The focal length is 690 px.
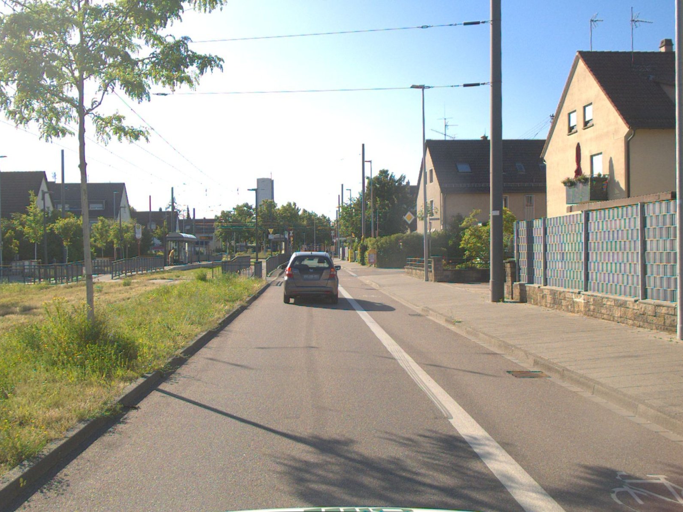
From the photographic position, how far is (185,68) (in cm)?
923

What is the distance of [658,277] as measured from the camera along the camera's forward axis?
12.0m

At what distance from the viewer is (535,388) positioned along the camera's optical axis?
8.17 metres

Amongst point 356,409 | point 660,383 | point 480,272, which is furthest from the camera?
point 480,272

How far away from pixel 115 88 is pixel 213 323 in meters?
5.16

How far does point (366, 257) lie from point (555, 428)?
56.6 m

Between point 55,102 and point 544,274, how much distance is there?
12.3m

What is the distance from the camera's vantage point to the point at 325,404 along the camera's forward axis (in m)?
7.09

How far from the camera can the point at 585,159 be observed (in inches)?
1419

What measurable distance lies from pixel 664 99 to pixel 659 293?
82.0ft

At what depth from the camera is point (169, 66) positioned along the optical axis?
30.2 ft

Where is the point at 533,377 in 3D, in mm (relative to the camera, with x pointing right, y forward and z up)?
(2427, 8803, -1470)

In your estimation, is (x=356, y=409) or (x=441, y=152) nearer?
(x=356, y=409)

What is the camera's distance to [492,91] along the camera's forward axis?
1929cm

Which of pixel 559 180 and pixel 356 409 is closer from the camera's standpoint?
pixel 356 409

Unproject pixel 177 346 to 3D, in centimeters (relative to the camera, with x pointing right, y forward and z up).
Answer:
(-240, 1005, -126)

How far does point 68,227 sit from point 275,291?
36595 millimetres

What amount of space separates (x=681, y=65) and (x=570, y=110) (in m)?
28.4

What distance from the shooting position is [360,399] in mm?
7358

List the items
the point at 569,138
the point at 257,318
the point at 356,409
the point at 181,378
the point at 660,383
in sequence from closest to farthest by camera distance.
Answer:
the point at 356,409 → the point at 660,383 → the point at 181,378 → the point at 257,318 → the point at 569,138

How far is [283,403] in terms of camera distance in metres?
7.08

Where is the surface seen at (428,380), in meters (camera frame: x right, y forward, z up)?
(1.06, 8.50, -1.45)

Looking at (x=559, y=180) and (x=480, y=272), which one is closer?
(x=480, y=272)
